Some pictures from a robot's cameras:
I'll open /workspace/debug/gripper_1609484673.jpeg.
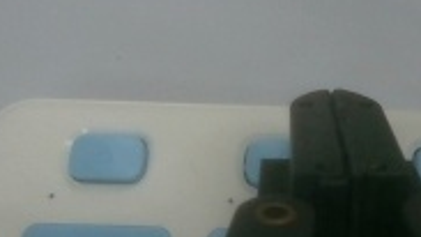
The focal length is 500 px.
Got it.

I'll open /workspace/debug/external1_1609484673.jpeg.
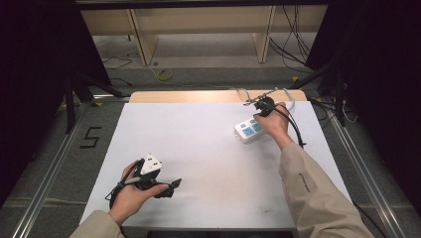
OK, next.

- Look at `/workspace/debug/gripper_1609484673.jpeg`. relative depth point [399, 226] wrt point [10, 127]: -6.1 cm
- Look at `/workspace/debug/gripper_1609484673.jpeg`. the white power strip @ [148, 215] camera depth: 12.1 cm
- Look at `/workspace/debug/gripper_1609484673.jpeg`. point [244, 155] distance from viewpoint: 12.2 cm
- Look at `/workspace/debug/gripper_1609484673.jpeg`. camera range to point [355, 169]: 7.5 cm
